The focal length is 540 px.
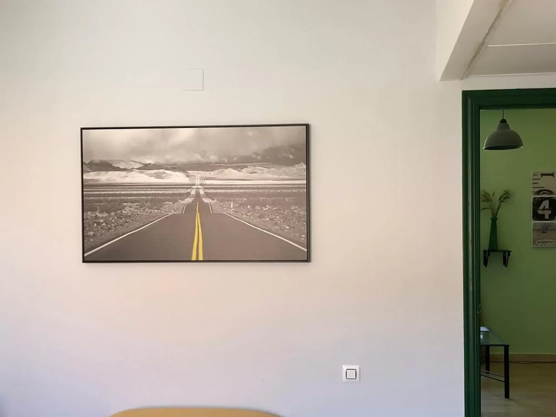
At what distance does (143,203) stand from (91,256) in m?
0.39

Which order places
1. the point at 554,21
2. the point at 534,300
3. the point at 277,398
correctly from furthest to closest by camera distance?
the point at 534,300, the point at 277,398, the point at 554,21

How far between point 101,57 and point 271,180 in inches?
43.3

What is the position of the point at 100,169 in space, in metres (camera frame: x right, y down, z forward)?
(-0.91, -0.20, 2.83)

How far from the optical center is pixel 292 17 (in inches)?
109

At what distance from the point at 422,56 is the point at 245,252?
52.2 inches

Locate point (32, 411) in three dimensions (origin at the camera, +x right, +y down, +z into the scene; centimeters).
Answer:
(-131, 109, 284)

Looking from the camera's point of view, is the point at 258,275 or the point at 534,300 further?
the point at 534,300

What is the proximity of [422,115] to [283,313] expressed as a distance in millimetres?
1221

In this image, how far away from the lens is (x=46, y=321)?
286 centimetres

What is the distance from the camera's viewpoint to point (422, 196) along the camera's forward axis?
267 cm

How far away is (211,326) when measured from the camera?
2758mm

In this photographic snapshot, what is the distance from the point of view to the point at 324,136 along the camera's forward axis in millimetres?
2735

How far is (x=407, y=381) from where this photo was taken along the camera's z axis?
2.64 metres

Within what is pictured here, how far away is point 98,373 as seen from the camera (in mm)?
2808

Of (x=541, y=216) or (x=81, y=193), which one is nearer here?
(x=81, y=193)

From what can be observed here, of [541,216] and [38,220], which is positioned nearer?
[38,220]

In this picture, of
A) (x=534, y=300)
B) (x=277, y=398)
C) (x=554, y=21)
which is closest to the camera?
(x=554, y=21)

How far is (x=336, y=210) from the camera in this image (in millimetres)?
2710

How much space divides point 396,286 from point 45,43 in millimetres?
2215

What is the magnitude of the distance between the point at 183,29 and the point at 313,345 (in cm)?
175

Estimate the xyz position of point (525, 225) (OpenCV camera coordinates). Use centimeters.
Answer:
(271, 19, 575)

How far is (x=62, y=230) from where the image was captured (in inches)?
113
